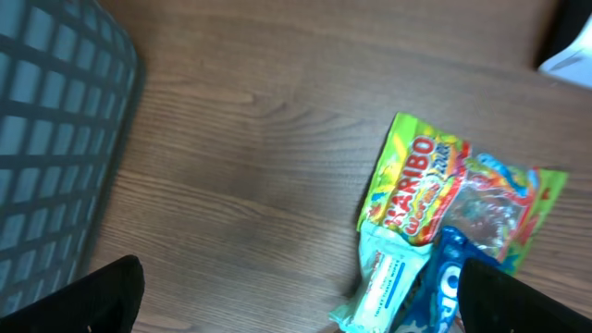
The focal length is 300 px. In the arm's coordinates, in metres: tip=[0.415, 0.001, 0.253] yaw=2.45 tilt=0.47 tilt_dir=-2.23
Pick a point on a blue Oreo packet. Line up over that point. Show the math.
Blue Oreo packet: at (430, 314)
Spot straight below the gripper: (300, 200)
Offset right in the image ≈ 0.132 m
Offset up in the image ≈ -0.110 m
Image right, in the arm's axes = (cos(yaw), sin(yaw)) = (cos(2.45), sin(2.45)) = (-0.770, 0.638)
Image up, in the arm's axes = (-sin(yaw), cos(yaw)) = (-0.638, -0.770)
Move = offset right · image right + offset up · image up = 0.132 · (-0.770, 0.638) + (-0.110) · (-0.638, -0.770) = (-0.031, 0.169) m
Goal = tip + move = (0.415, 0.001) + (-0.031, 0.169) = (0.384, 0.170) m
Distance to move = √((-0.031)² + 0.169²) = 0.172 m
Lined up already (within 0.02 m)? 0.172 ≥ 0.02, so no
